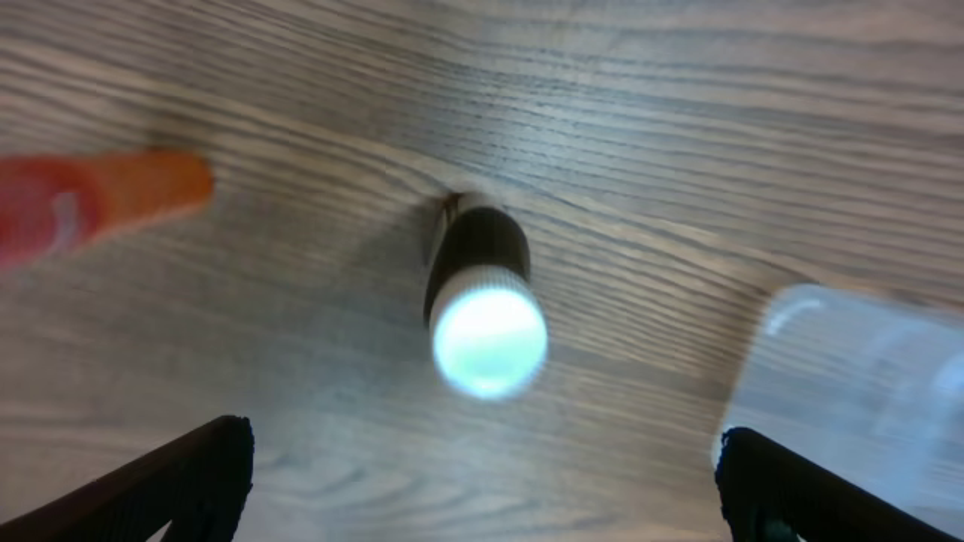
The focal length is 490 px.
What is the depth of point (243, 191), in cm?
21.2
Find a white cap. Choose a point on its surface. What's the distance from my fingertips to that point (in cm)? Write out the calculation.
Where the fingertips would meet: pixel (479, 445), depth ~ 9.5 cm
White cap: pixel (487, 322), depth ~ 11.9 cm
Forward = object depth - fingertip depth = 11.9 - 9.5 = 2.4 cm
Right of the fingertips ~ 0.2 cm
Down from the fingertips ~ -2.1 cm
Distance = sqrt(forward**2 + right**2 + down**2) = sqrt(2.4**2 + 0.2**2 + (-2.1)**2) = 3.2 cm
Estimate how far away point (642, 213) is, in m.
0.228
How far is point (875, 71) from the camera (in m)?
0.221
